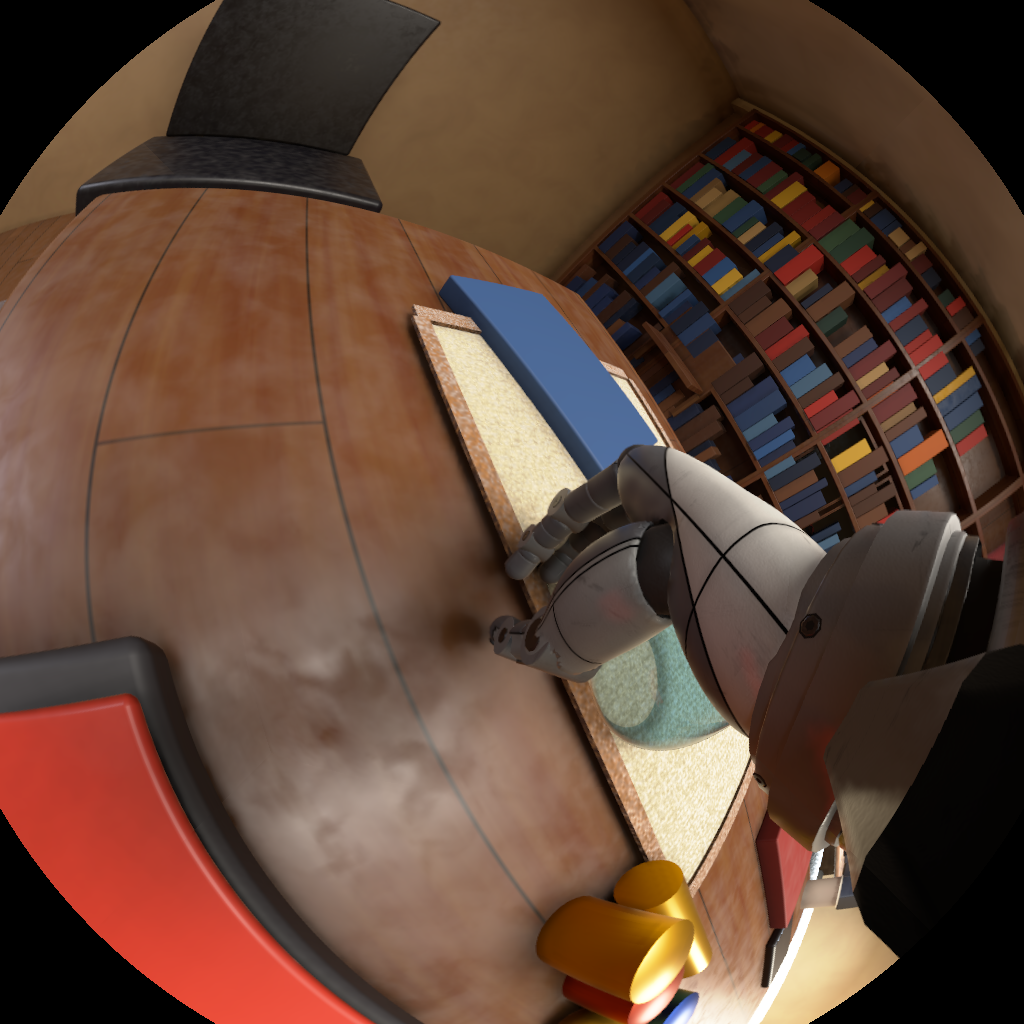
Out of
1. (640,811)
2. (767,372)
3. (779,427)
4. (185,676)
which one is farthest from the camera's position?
(767,372)

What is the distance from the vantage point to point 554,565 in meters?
0.205

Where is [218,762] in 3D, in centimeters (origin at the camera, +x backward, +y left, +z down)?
(-8.1, 11.6, 9.9)

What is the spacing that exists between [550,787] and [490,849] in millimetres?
52

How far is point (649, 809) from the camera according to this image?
0.590 feet

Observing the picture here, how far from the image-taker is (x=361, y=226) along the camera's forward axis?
307 millimetres

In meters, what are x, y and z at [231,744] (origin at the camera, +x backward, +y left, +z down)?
(-0.089, 0.112, 0.093)

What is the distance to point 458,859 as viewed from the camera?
11.4 centimetres

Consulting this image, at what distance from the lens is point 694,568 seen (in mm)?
66

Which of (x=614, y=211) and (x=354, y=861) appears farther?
(x=614, y=211)

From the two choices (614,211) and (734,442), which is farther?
(614,211)

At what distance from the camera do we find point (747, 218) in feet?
4.555

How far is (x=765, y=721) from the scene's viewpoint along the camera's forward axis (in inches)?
1.54

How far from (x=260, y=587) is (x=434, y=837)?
0.141m

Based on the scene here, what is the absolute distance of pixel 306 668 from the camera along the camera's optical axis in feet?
0.411

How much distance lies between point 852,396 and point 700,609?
2.307 m

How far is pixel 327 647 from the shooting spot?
135 millimetres

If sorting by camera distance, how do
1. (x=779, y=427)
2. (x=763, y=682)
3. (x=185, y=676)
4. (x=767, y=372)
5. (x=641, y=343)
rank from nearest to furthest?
(x=763, y=682) < (x=185, y=676) < (x=779, y=427) < (x=767, y=372) < (x=641, y=343)

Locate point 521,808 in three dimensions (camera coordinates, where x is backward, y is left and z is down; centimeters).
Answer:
(-14.6, -0.5, 16.0)

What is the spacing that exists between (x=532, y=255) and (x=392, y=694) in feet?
11.764

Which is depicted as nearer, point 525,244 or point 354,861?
point 354,861

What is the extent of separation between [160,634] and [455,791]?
0.151 m

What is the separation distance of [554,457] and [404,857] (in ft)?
0.943
